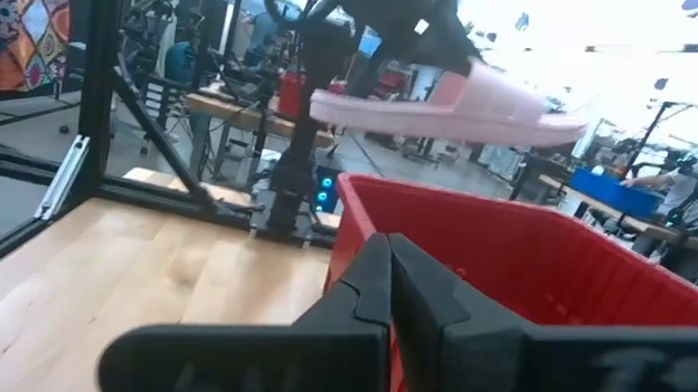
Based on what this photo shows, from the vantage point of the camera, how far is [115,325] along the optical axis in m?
0.422

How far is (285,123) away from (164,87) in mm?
657

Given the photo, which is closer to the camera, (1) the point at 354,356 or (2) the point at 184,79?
(1) the point at 354,356

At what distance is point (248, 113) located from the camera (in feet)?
6.362

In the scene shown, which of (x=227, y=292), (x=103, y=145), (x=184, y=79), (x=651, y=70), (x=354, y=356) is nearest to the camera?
(x=354, y=356)

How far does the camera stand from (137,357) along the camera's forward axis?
0.033 m

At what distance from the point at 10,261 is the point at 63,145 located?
2728 millimetres

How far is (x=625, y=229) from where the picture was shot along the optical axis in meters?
3.147

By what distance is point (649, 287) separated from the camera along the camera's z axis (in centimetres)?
51.2

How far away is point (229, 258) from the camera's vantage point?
62.2 centimetres

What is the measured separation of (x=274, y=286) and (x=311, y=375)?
22.92 inches

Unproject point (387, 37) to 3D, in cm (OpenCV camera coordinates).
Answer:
(3.4, -14.0, 31.7)

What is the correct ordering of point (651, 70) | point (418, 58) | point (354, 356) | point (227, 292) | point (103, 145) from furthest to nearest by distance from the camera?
point (651, 70), point (103, 145), point (227, 292), point (418, 58), point (354, 356)

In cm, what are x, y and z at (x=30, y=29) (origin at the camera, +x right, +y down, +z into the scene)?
(-248.3, -129.9, 276.0)

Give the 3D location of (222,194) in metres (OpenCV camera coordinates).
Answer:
(-0.296, -0.003, 0.838)

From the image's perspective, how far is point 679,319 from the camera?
0.469m

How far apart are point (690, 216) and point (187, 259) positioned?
4112 millimetres

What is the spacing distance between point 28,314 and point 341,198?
1.272 feet

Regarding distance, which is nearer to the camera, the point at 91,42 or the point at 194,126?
the point at 91,42

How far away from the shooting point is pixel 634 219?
302.0 centimetres

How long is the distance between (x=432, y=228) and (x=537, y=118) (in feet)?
1.142

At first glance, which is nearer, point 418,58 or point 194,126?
point 418,58

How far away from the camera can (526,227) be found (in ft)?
2.250
